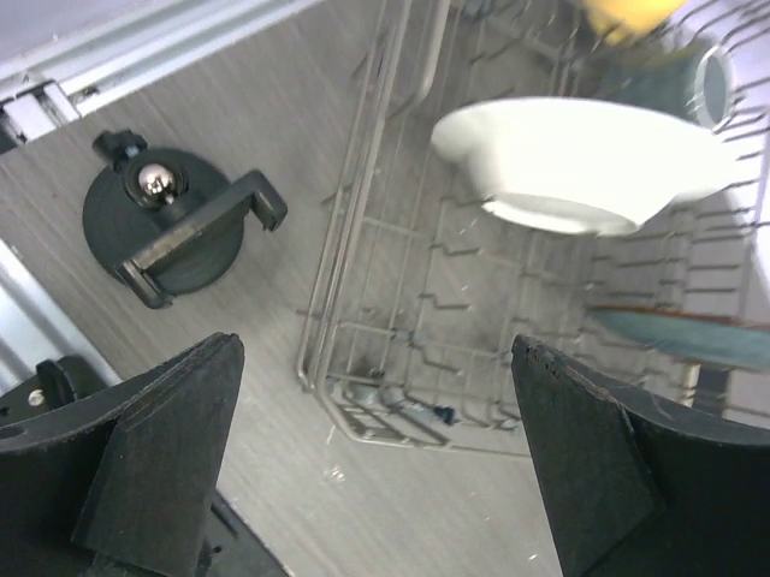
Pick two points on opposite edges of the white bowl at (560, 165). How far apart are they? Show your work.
Real span ≈ 18.6 cm
Opposite edges: (451, 161), (733, 172)
Apparent span = √((733 − 451)² + (172 − 161)²) = 282 px
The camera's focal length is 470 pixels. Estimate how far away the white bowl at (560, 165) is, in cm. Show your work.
Depth = focal length × real span ÷ apparent span = 470 × 18.6 ÷ 282 = 31.0 cm
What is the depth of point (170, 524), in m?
0.104
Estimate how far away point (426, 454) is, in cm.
45.3
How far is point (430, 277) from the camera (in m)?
0.453
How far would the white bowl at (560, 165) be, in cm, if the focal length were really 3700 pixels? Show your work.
Depth = focal length × real span ÷ apparent span = 3700 × 18.6 ÷ 282 = 244.0 cm
